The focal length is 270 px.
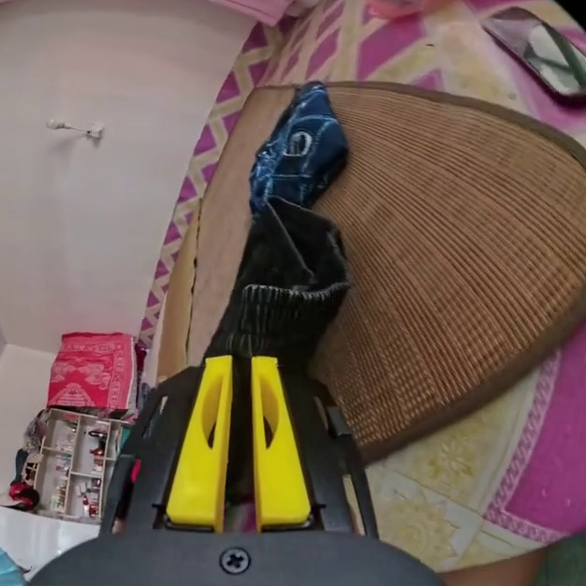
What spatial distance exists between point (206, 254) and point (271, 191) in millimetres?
759

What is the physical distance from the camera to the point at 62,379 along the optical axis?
2172mm

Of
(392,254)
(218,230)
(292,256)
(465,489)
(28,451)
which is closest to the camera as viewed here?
(465,489)

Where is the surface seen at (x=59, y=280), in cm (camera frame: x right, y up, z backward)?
(-235.3, 27.5, -208.6)

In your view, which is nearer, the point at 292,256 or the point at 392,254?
the point at 392,254

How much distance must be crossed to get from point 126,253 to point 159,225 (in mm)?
442

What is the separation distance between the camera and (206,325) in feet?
2.733

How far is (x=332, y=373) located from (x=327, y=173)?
0.302 metres

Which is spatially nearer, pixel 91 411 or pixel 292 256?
pixel 292 256

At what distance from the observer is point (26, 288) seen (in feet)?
6.514

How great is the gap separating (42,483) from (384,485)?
11.391 ft

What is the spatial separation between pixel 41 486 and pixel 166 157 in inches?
135.88

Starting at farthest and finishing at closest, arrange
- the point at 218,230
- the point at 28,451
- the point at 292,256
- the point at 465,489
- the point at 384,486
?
the point at 28,451 → the point at 218,230 → the point at 292,256 → the point at 384,486 → the point at 465,489

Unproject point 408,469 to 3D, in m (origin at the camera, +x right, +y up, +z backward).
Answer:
(0.108, -0.143, -0.188)

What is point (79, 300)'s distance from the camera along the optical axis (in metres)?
2.315

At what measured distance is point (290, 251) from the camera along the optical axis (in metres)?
0.405

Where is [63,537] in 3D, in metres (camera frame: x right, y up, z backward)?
(-1.884, -1.954, -0.983)

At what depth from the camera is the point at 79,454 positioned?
6.370ft

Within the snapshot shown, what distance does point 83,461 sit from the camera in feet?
6.290

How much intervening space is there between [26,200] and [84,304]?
52.02 inches

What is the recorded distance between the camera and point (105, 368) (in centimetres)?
244.8

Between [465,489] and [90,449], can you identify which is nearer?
[465,489]

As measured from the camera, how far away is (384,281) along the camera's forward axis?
28.5cm
